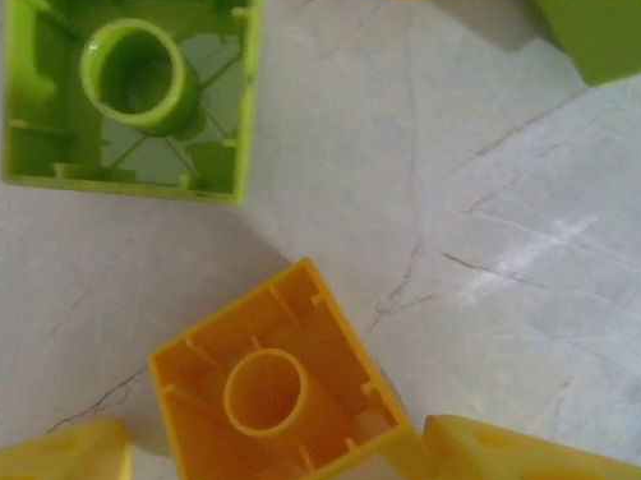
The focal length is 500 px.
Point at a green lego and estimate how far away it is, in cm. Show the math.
Location: (132, 40)
Edge pixels: (5, 68), (255, 74)
Apparent size = sqrt((255 - 5)^2 + (74 - 68)^2) = 250 px
Physical size: about 3.2 cm
Distance = focal length * physical size / apparent size = 500 * 3.2 / 250 = 6.4 cm
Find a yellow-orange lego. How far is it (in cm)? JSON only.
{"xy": [291, 433], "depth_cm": 7.1}
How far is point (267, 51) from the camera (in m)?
0.09
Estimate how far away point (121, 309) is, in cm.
9.1
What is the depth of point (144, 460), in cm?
9.5
